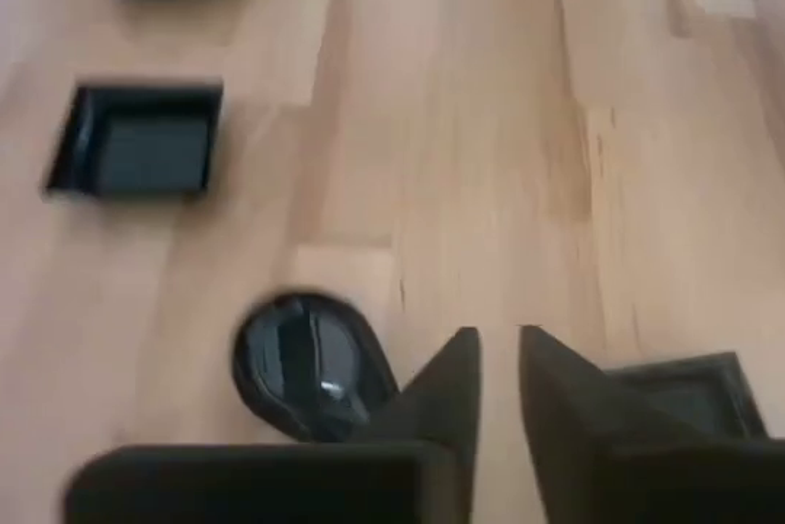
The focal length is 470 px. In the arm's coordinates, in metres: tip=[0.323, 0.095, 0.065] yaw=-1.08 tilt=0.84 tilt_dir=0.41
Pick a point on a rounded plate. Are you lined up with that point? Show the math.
Rounded plate: at (306, 363)
Where the gripper would land if lowered vertically: (465, 410)
Gap right in the image ≈ -0.060 m
Gap up in the image ≈ 0.013 m
Image right, in the arm's axes = (cos(yaw), sin(yaw)) = (cos(-1.08), sin(-1.08)) = (0.471, -0.882)
Image up, in the arm's axes = (-sin(yaw), cos(yaw)) = (0.882, 0.471)
Move = gap right * image right + gap up * image up = -0.060 * (0.471, -0.882) + 0.013 * (0.882, 0.471) = (-0.017, 0.059) m
Target = tip + move = (0.323, 0.095) + (-0.017, 0.059) = (0.306, 0.154) m
Length of the move = sqrt((-0.017)^2 + 0.059^2) = 0.061 m
Lined up (within 0.02 m)? 0.061 >= 0.02, so no
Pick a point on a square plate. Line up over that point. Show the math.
Square plate: at (686, 392)
Where the gripper would land if lowered vertically: (465, 410)
Gap right in the image ≈ 0.086 m
Gap up in the image ≈ 0.006 m
Image right, in the arm's axes = (cos(yaw), sin(yaw)) = (cos(-1.08), sin(-1.08)) = (0.471, -0.882)
Image up, in the arm's axes = (-sin(yaw), cos(yaw)) = (0.882, 0.471)
Move = gap right * image right + gap up * image up = 0.086 * (0.471, -0.882) + 0.006 * (0.882, 0.471) = (0.046, -0.073) m
Target = tip + move = (0.323, 0.095) + (0.046, -0.073) = (0.369, 0.022) m
Length of the move = sqrt(0.046^2 + (-0.073)^2) = 0.086 m
Lined up before moving (within 0.02 m)? 0.086 >= 0.02, so no
